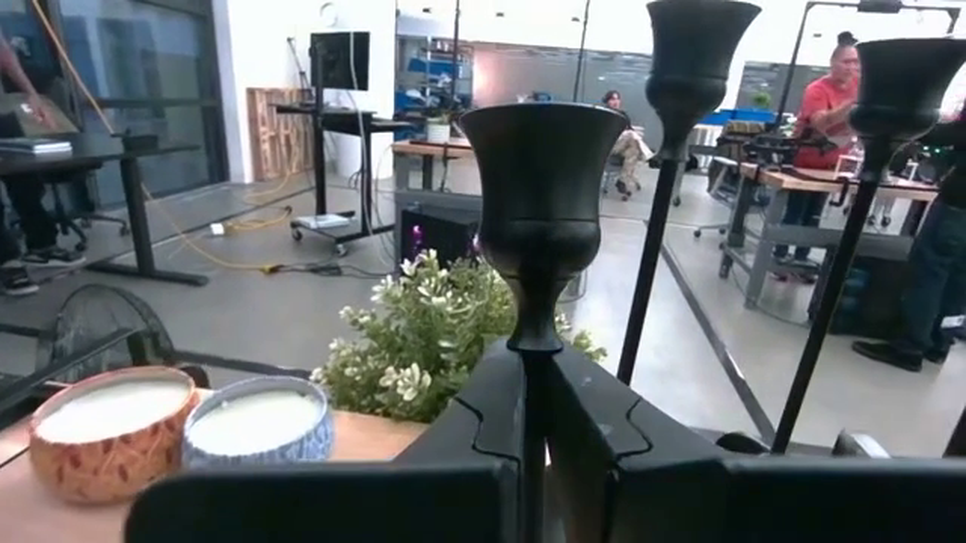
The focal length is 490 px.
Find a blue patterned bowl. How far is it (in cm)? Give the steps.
Pixel: (260, 424)
Opposite edges: (184, 425), (331, 417)
Span in pixels = √((331 − 184)² + (425 − 417)²) = 147 px
True span ≈ 6.1 cm
Depth = focal length × true span ÷ span in pixels = 490 × 6.1 ÷ 147 = 20.3 cm
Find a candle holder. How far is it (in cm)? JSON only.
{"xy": [699, 27], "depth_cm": 13.8}
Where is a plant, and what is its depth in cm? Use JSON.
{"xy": [394, 374], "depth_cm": 26.3}
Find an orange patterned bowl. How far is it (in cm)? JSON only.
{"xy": [109, 424], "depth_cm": 20.4}
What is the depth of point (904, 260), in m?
2.595
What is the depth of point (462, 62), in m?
4.908
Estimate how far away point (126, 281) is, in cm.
274.3
